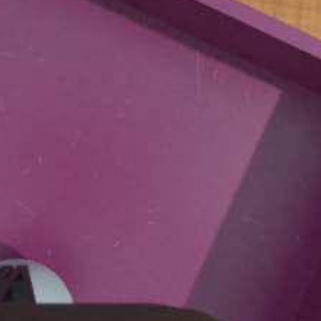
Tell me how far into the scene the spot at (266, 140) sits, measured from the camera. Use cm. 24.3 centimetres
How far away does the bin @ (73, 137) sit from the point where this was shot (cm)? 23.0 centimetres
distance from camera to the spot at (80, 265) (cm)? 23.7 centimetres
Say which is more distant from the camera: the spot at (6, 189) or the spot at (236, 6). the spot at (6, 189)
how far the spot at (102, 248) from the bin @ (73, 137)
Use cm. 6.0 centimetres
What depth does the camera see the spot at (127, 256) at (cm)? 24.0 centimetres
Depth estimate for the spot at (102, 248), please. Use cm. 23.8 centimetres
